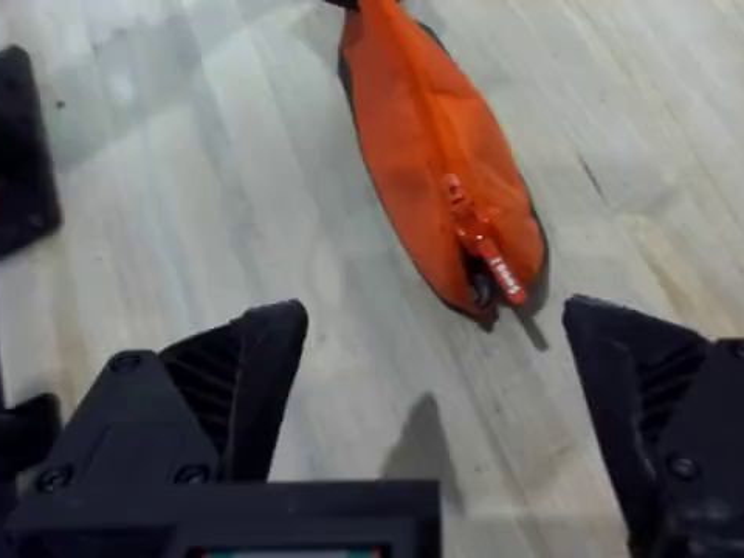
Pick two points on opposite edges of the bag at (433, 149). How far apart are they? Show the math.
Actual size ≈ 8.6 cm
Opposite edges: (370, 176), (496, 123)
Apparent size = √((496 - 370)² + (176 - 123)²) = 137 px
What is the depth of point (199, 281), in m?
0.415
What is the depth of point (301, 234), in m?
0.410
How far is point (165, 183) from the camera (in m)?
0.447
